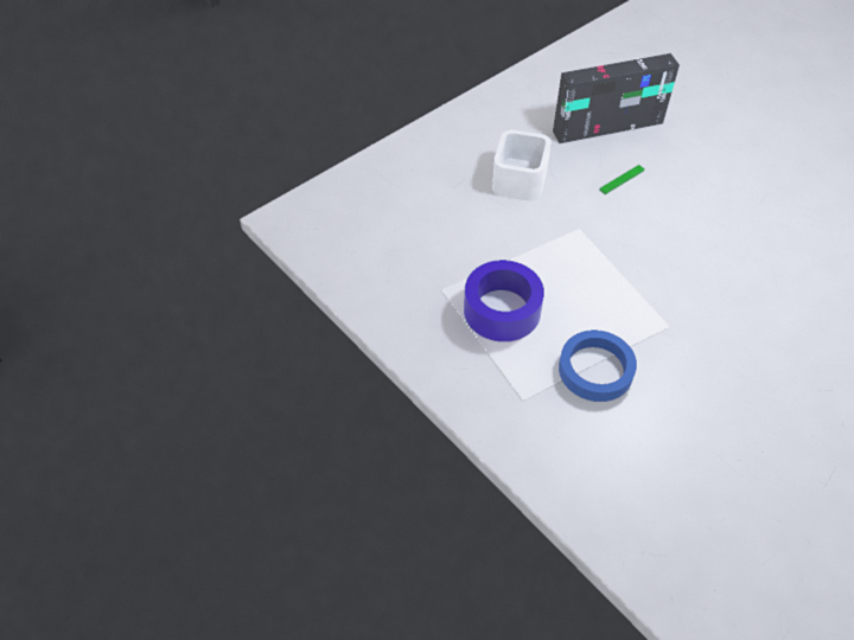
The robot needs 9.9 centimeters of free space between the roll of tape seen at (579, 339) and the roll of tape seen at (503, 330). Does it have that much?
No

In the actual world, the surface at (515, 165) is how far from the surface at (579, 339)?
37.9 centimeters

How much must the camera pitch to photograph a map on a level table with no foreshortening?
37 degrees

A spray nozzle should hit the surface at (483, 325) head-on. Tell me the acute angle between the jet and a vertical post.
90 degrees

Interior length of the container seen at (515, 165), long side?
7.8 centimeters

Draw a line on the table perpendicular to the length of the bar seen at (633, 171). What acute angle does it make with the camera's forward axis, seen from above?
37 degrees

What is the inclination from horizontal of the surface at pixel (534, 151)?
90 degrees

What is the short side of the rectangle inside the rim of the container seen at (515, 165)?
6.6 centimeters

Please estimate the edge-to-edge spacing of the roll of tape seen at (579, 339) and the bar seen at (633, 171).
29.6 centimeters

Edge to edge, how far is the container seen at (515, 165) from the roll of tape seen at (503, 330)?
17.7 centimeters

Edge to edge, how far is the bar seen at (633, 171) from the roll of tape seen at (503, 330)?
24.3 centimeters

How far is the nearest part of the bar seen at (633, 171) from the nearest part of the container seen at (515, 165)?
9.1 centimeters

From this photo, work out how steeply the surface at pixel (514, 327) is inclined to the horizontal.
89 degrees

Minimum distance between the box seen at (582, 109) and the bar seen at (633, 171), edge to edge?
8.9 centimeters

